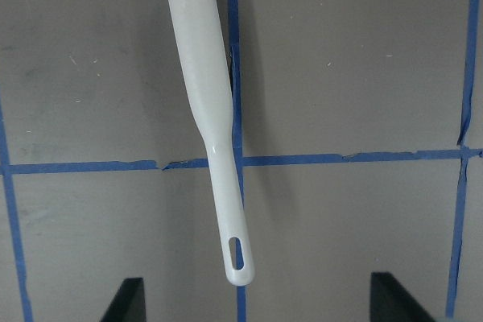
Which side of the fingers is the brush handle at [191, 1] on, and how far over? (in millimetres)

42 to the left

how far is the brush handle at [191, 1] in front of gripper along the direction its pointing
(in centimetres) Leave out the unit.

16.2

